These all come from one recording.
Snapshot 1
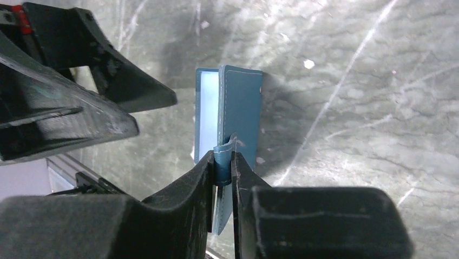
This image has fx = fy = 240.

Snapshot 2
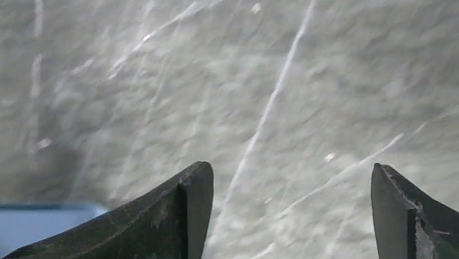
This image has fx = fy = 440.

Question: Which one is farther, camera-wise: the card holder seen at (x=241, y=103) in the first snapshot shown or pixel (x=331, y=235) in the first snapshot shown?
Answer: The card holder seen at (x=241, y=103) in the first snapshot shown.

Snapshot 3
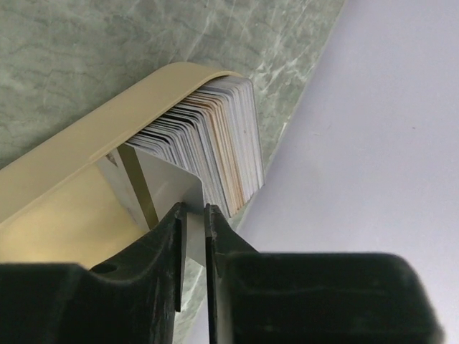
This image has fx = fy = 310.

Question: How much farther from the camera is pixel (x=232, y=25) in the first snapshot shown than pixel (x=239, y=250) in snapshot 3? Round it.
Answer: 13 cm.

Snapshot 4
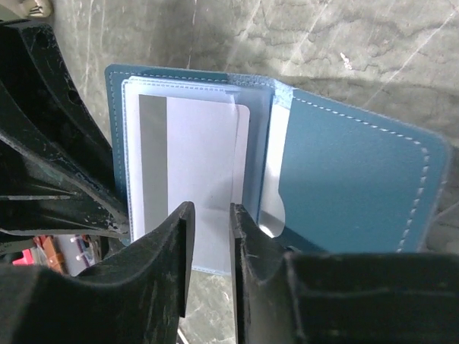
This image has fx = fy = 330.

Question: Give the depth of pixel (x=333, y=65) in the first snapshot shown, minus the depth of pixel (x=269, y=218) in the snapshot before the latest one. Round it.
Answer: -22 cm.

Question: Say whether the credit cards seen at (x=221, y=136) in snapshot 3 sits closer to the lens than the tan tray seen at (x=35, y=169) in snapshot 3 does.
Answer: No.

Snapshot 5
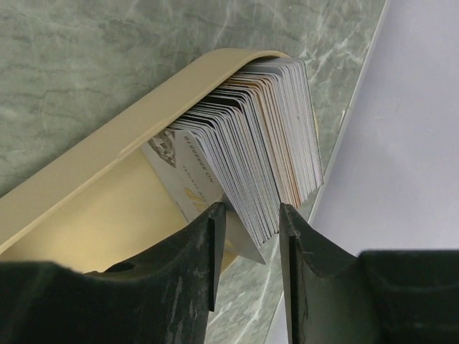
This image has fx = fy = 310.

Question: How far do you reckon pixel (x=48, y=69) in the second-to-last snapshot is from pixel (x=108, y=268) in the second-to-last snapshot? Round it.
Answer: Approximately 14 cm.

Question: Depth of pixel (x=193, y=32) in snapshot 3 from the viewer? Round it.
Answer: Approximately 19 cm.

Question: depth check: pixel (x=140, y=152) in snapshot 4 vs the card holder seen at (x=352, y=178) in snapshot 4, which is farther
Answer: Pixel (x=140, y=152) in snapshot 4.

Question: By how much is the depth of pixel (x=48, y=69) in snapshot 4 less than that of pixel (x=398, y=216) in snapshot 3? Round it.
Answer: 15 cm.

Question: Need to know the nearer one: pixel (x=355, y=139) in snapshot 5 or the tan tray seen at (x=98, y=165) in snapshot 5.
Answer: The tan tray seen at (x=98, y=165) in snapshot 5.

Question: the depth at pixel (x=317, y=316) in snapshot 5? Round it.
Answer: Approximately 6 cm.

